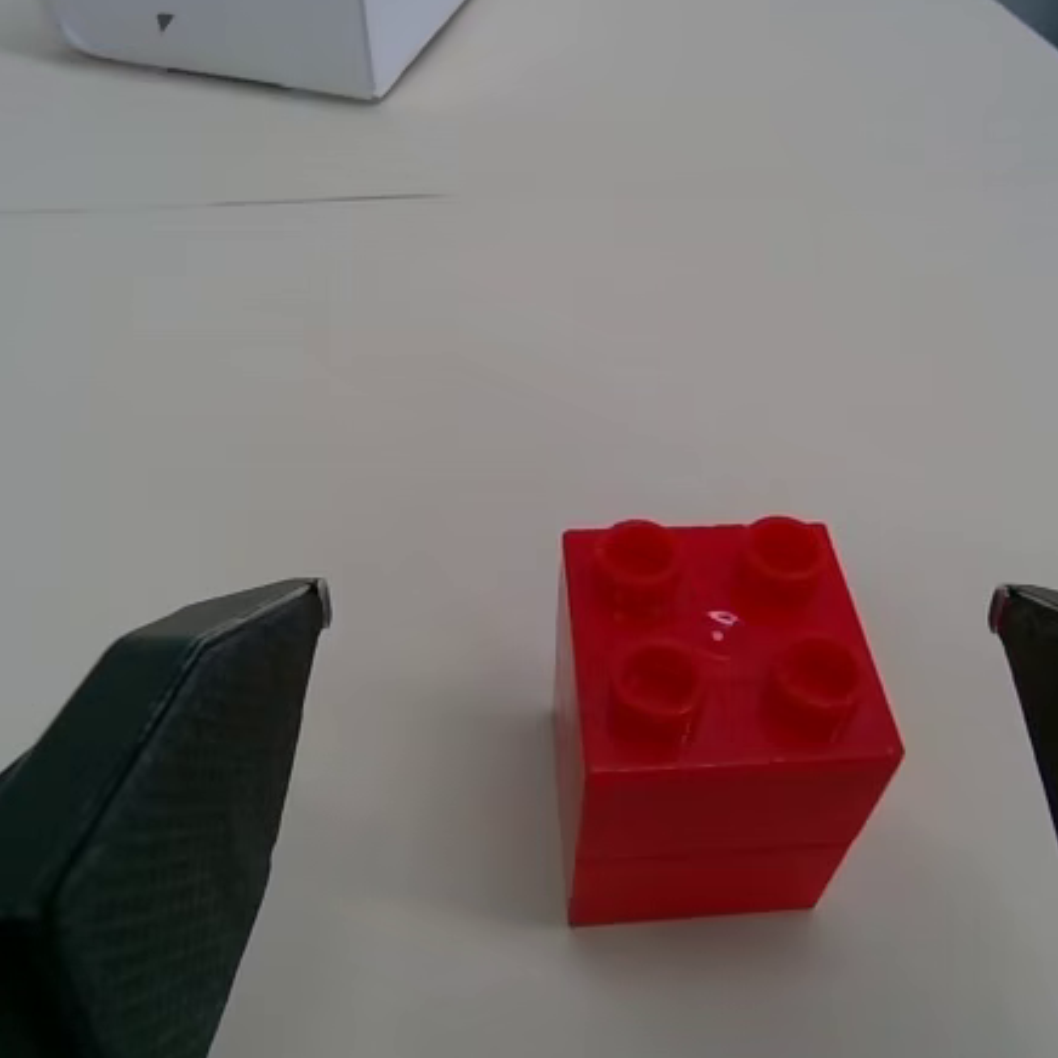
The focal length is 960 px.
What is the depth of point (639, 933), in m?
0.119
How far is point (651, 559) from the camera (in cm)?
11.2
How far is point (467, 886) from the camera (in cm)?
12.0
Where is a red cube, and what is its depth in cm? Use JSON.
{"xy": [724, 717], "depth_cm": 10.0}
